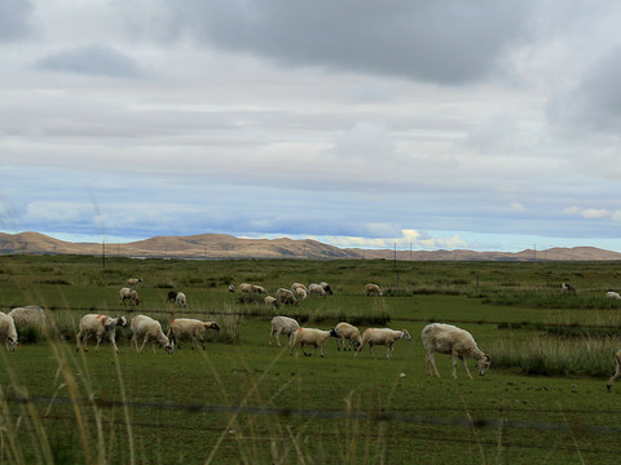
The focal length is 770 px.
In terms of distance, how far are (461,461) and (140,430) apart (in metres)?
3.53

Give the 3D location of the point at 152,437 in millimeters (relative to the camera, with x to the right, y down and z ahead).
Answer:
(-1673, 2175, 8276)

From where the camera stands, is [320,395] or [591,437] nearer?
[591,437]

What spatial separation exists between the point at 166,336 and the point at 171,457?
38.9 ft

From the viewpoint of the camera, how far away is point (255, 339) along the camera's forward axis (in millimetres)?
21637

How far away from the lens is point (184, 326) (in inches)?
736

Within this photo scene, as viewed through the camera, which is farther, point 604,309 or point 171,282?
point 171,282

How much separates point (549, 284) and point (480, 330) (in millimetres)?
29725

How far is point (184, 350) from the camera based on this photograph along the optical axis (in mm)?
18167

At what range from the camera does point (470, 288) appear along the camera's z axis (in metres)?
45.8

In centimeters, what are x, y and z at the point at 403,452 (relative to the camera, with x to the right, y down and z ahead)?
(96, 229, 791)

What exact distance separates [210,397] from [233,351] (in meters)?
6.83

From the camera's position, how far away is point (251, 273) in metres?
68.4

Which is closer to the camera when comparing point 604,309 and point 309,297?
point 604,309

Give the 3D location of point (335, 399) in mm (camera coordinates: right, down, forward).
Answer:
(360, 2372, 10854)

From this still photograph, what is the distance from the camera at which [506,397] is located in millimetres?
11678

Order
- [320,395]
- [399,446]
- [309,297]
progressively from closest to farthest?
1. [399,446]
2. [320,395]
3. [309,297]

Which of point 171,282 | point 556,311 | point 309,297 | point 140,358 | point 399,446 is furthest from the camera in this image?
point 171,282

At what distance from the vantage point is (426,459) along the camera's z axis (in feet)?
25.2

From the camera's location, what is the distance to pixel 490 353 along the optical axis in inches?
684

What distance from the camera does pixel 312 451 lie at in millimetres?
7886

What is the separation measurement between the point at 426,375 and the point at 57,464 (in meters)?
10.8

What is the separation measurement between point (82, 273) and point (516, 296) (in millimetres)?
31988
